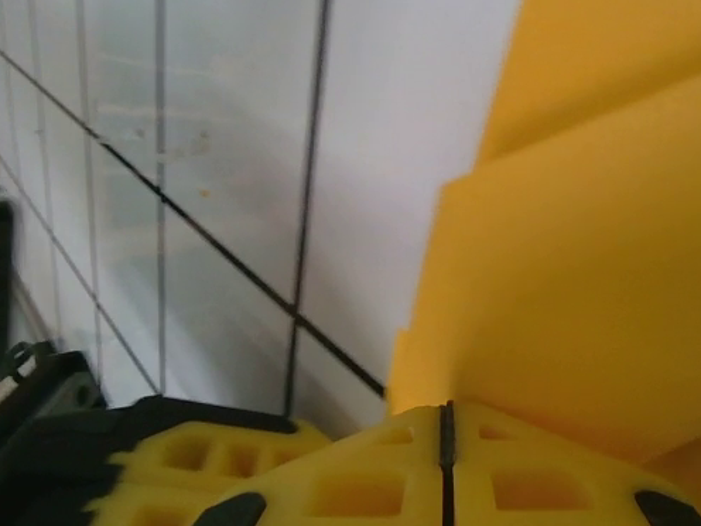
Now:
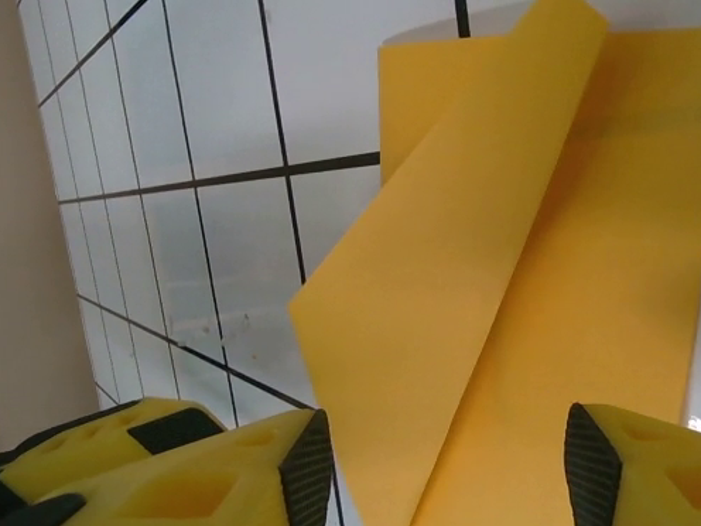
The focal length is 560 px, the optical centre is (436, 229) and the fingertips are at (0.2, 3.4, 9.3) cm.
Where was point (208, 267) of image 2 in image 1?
[158, 46]
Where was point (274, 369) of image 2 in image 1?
[231, 223]
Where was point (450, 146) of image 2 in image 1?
out of view
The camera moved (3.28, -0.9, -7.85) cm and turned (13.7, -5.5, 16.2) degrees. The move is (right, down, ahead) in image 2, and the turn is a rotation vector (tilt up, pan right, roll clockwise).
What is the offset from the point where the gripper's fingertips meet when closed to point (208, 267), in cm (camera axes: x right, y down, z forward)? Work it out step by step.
In image 1: (158, 46)
Lens distortion: small
With the camera's turn undone = (158, 46) rotated by (-13.7, 5.5, -16.2) degrees = (211, 259)
Parallax in y = 259 - 267 = -8 px, too small to triangulate
Estimated depth ~ 29.4 cm
Right of the camera = (x - centre x) * depth / focal length = (208 - 436) * 29.4 / 560 = -12.0 cm
Down from the camera = (y - centre y) * depth / focal length = (267 - 229) * 29.4 / 560 = 2.0 cm
From the fingertips = (right, down, depth) - fingertips = (-12.0, 2.0, 29.4) - (0.2, 3.4, 9.3) = (-12.2, -1.4, 20.1) cm
Would closing now pinch that exact spot? no
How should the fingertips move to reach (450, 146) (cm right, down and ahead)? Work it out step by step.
In image 1: out of view, so can't triangulate
Estimated depth ~ 11.7 cm
Right of the camera = (x - centre x) * depth / focal length = (450 - 436) * 11.7 / 560 = 0.3 cm
Down from the camera = (y - centre y) * depth / focal length = (146 - 229) * 11.7 / 560 = -1.7 cm
From the fingertips = (right, down, depth) - fingertips = (0.3, -1.7, 11.7) - (0.2, 3.4, 9.3) = (0.1, -5.1, 2.4) cm
Would closing now pinch that exact spot? no
